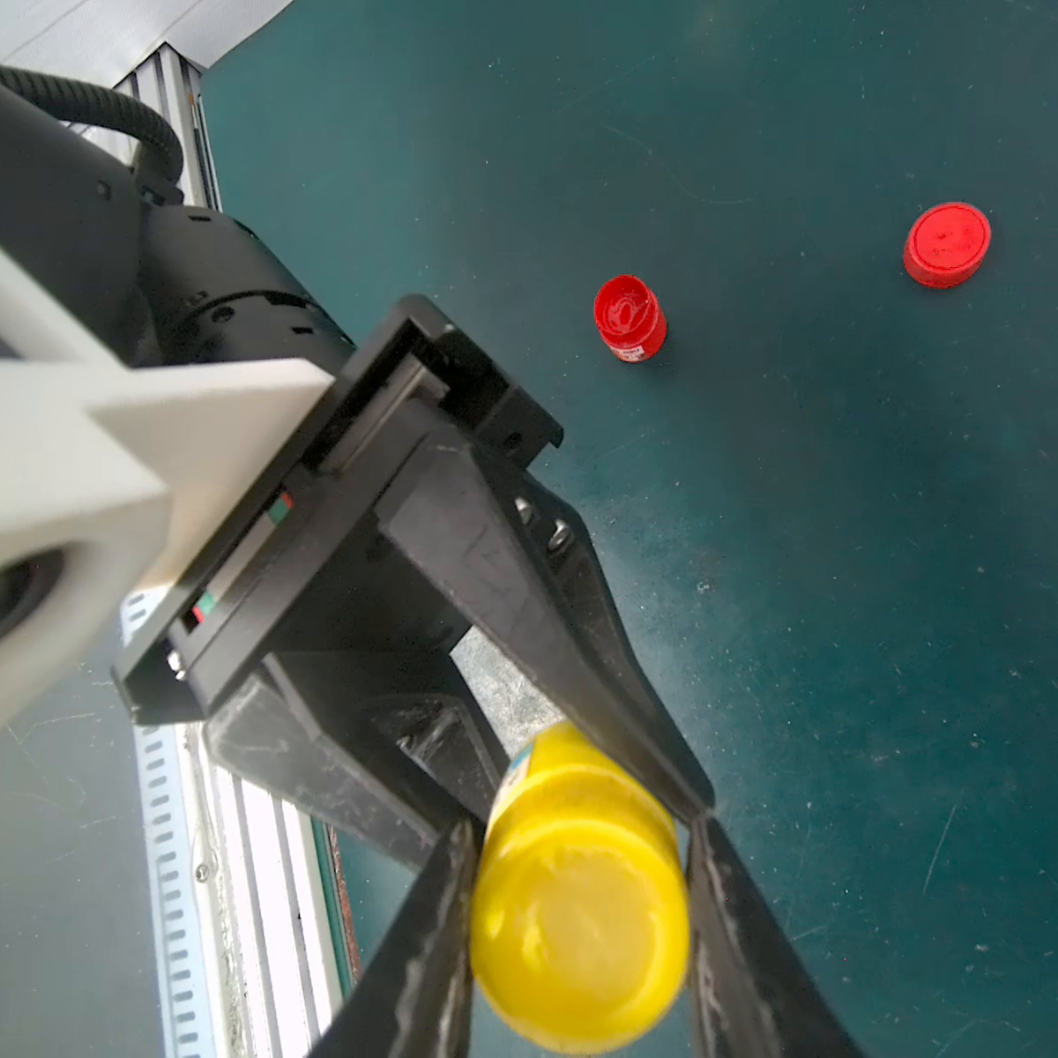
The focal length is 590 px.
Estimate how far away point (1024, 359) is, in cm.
26.8
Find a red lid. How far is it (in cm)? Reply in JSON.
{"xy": [949, 240], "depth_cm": 27.3}
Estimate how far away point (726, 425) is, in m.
0.31
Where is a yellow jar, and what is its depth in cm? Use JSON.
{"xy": [578, 927], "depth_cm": 7.9}
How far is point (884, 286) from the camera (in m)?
0.29
